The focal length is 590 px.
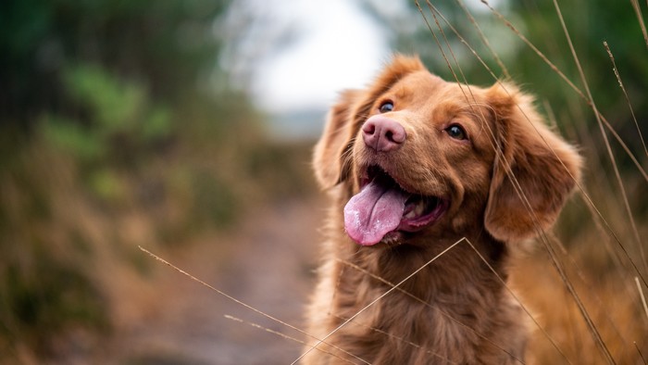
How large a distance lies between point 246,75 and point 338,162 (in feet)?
27.9

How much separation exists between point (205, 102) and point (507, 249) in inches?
298

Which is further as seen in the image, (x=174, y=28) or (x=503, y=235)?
(x=174, y=28)

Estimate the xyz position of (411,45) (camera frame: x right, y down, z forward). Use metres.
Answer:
(0.99, -1.54, 6.62)

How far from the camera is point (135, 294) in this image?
5.07 metres

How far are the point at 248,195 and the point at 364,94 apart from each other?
7.22 meters

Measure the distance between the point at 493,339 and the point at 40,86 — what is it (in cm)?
575

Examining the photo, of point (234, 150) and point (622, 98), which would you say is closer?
point (622, 98)

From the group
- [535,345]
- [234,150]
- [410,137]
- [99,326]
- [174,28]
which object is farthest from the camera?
[234,150]

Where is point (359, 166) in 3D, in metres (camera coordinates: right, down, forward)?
(0.15, -0.07, 2.41)

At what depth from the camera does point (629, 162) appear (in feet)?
18.1

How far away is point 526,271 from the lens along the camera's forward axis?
4.62 meters

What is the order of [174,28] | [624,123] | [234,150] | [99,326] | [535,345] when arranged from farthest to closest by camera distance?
[234,150] > [174,28] > [624,123] > [99,326] > [535,345]

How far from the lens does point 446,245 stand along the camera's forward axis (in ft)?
8.55

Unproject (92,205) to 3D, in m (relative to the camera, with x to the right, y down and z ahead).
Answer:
(-2.23, 0.22, 5.63)

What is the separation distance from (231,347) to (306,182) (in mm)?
8971

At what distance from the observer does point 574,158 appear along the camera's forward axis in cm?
274

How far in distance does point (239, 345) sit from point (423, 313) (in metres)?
2.64

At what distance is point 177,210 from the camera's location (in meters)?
7.02

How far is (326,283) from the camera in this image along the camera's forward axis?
2.96 metres

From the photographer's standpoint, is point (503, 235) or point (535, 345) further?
point (535, 345)

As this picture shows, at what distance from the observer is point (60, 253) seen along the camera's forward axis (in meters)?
4.67

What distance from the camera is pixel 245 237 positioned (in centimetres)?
873
